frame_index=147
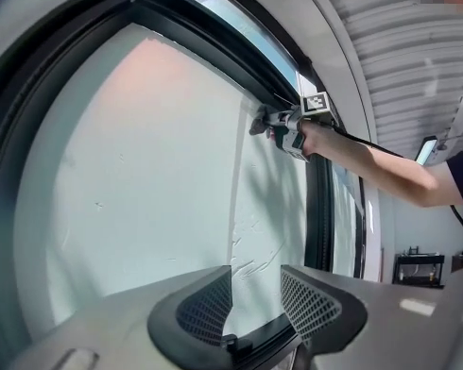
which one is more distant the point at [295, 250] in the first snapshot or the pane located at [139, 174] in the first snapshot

point at [295, 250] in the first snapshot

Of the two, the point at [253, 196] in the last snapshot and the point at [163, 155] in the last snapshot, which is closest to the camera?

point at [163, 155] in the last snapshot

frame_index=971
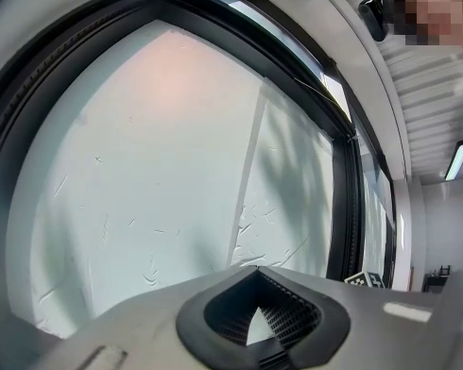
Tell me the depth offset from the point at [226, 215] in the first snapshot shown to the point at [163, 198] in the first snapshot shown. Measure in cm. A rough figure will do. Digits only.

-7

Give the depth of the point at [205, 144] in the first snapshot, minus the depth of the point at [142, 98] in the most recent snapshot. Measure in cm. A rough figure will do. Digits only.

8

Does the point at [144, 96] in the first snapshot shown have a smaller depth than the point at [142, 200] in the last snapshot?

No.

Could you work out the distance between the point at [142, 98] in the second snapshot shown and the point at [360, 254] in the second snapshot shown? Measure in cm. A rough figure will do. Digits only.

71

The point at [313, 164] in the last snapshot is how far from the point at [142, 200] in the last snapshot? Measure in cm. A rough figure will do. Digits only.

48

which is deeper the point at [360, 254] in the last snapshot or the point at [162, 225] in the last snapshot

point at [360, 254] in the last snapshot

